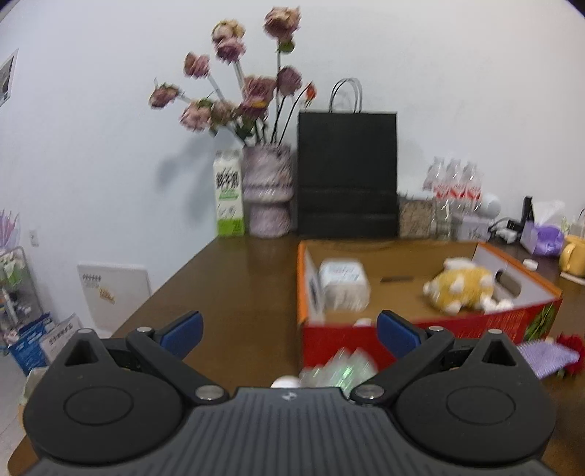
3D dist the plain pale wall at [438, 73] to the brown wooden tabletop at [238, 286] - 82.3 cm
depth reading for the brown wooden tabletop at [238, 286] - 44.7 cm
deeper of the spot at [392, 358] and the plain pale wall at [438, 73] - the plain pale wall at [438, 73]
